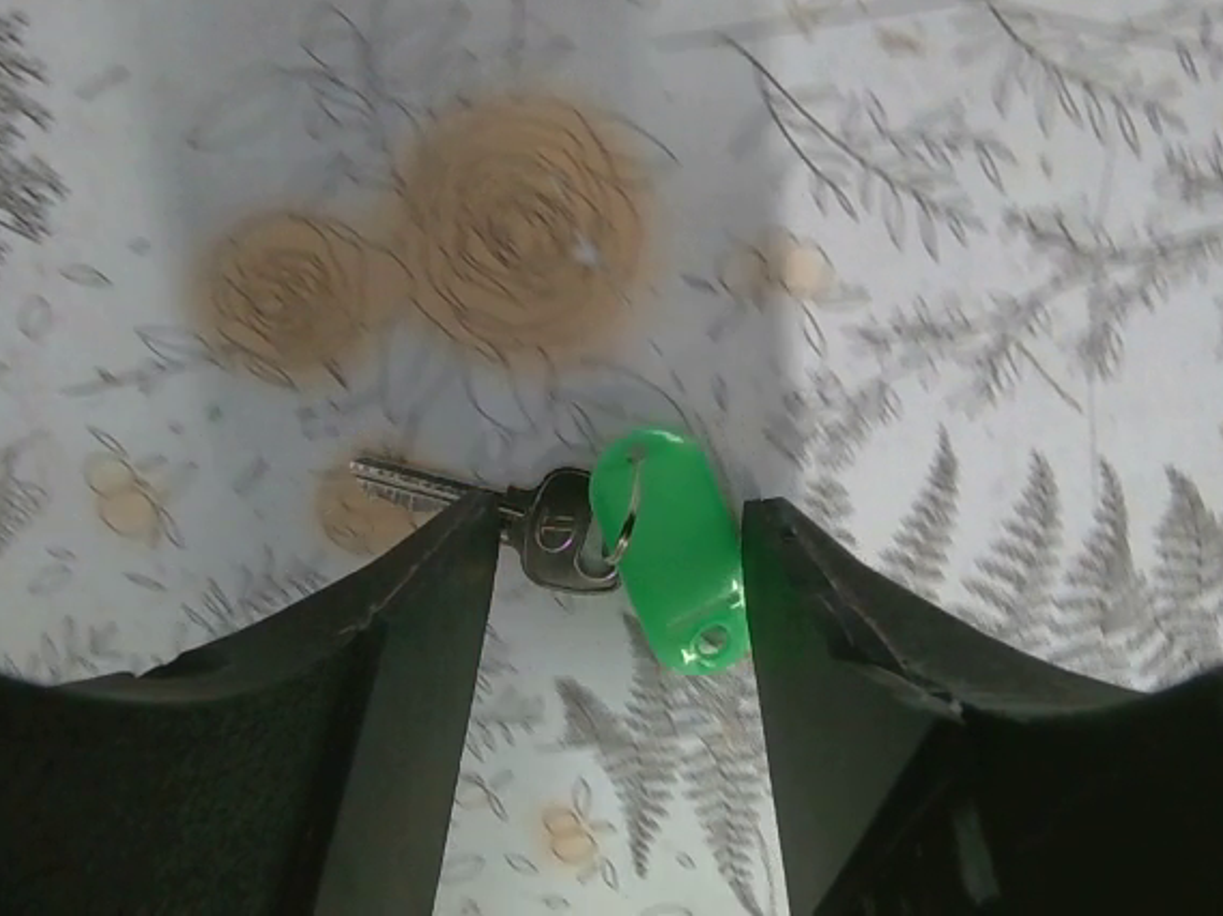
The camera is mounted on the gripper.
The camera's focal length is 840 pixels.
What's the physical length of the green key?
around 4.6 cm
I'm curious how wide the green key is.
About 2.3 cm across.
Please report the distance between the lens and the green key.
Somewhere near 14.6 cm.
